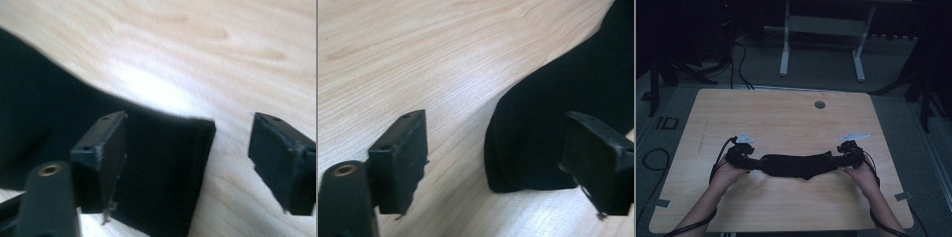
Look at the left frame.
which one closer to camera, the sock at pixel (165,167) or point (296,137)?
Point (296,137)
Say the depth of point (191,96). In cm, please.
16.3 centimeters
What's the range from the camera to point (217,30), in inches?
7.4 inches
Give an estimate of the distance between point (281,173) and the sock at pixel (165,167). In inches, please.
2.6 inches
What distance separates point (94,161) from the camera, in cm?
7.0 centimeters
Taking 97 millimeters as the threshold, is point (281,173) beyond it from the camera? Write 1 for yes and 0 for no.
0
